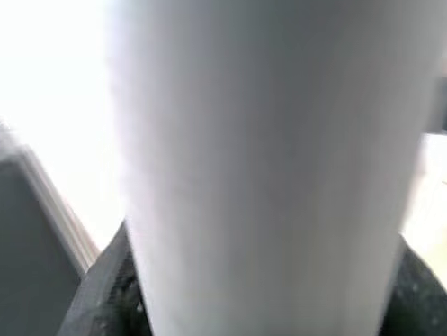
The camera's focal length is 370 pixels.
Input: How far is the leg at (x=275, y=148) from me, looking through this camera?
[1] 2 inches [2] 1 inch
Output: 1
Input: What's the depth of point (x=357, y=48) in this frame?
[1] 1 inch [2] 2 inches
Output: 2
Input: Where along the depth axis is point (x=212, y=156), counting from the camera?
[1] 1 inch [2] 4 inches [3] 2 inches [4] 8 inches
Output: 3
Input: Any idea how far point (x=357, y=48) is from point (x=74, y=304)?
[1] 4 inches [2] 2 inches [3] 1 inch
Output: 2
